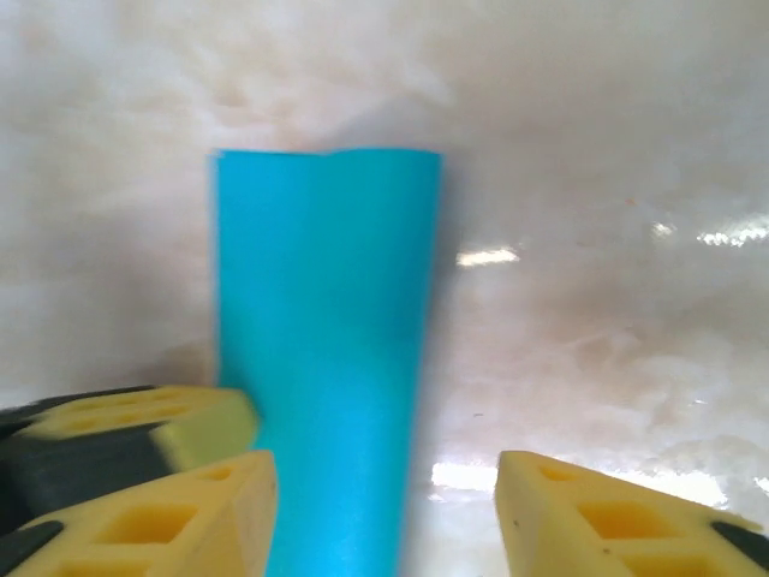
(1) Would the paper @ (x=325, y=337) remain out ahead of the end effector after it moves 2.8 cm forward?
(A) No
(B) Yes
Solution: B
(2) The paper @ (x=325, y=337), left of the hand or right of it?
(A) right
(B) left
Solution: B
